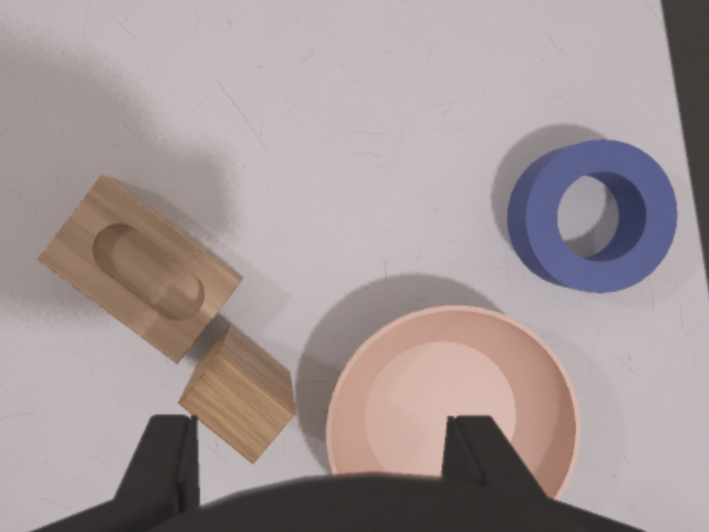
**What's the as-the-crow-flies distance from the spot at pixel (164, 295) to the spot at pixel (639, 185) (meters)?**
0.173

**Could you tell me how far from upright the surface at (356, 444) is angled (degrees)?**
54

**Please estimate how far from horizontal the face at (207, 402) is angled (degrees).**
0

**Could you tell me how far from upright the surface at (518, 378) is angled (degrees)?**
56

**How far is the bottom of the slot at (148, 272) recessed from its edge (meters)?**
0.006

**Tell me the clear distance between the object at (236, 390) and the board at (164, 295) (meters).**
0.006

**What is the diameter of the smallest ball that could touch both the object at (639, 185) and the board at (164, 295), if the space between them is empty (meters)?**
0.102

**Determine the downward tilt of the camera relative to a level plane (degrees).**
82

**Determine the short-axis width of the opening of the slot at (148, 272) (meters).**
0.019

